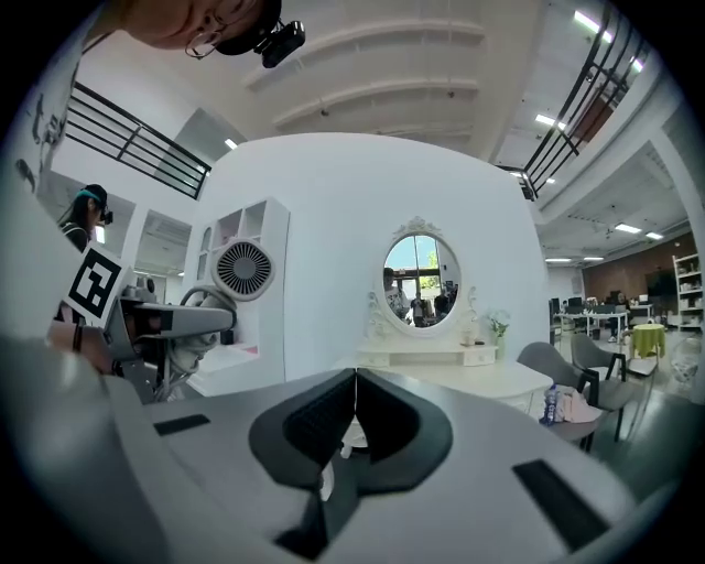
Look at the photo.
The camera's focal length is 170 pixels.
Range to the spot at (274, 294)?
116.3 cm
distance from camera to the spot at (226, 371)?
71.8 cm
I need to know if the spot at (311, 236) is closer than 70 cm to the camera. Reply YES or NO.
NO
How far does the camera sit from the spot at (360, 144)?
124.2 cm
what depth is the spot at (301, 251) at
123.3 cm
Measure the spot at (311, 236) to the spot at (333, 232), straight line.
18.6 cm
